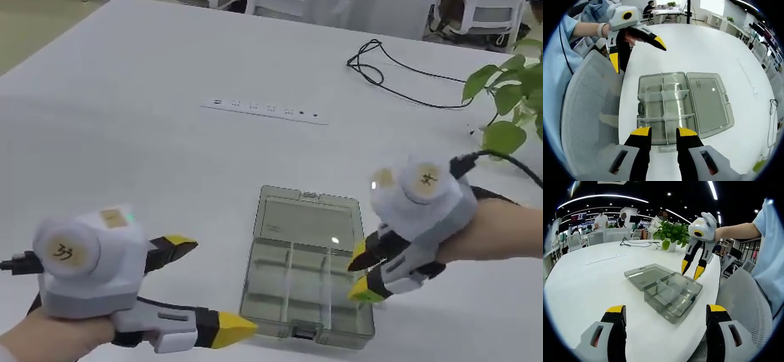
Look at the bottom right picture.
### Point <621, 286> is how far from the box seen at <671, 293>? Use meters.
0.166 metres

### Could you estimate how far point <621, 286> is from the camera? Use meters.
0.237 metres

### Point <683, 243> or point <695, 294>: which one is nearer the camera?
Point <695, 294>

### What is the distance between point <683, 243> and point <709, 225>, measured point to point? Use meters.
0.553 metres

